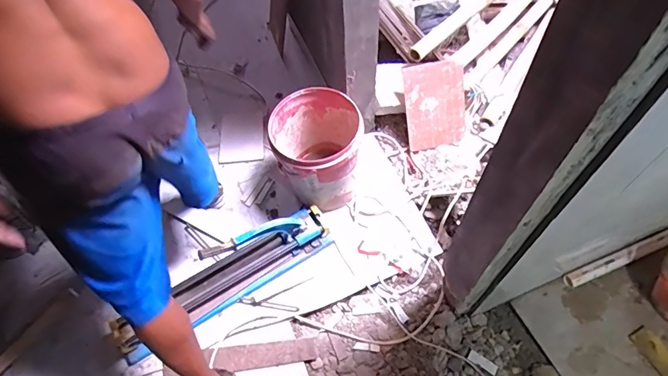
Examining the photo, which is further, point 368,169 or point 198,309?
point 368,169

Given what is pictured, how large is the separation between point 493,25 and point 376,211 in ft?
3.590

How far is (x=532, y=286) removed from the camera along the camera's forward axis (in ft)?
5.009

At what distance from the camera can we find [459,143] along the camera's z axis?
1.856 m

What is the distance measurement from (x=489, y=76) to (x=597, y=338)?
118.4 centimetres

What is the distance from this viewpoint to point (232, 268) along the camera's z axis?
60.42 inches

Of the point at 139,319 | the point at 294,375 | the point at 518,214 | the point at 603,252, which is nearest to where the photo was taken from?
the point at 518,214

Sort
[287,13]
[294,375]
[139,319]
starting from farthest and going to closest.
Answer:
[287,13], [294,375], [139,319]

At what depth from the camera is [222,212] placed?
174.3 cm

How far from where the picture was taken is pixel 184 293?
1.499m

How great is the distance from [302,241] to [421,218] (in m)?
0.460

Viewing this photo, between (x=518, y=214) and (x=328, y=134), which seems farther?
(x=328, y=134)

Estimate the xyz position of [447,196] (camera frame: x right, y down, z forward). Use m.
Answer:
(0.441, 0.035, 1.669)

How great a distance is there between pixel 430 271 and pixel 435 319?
0.171 metres

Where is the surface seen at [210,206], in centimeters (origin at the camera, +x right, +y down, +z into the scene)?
(-49.3, 7.5, 171.6)

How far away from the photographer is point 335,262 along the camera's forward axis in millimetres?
1569

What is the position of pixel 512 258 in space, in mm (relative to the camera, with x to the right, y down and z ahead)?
(425, 169, 1029)

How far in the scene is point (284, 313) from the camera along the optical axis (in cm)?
148.2

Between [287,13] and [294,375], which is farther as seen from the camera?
[287,13]

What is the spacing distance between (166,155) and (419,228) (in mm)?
988

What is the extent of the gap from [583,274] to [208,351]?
4.333 ft

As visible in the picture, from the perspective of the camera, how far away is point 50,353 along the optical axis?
1496mm

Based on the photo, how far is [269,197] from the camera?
1.737 m
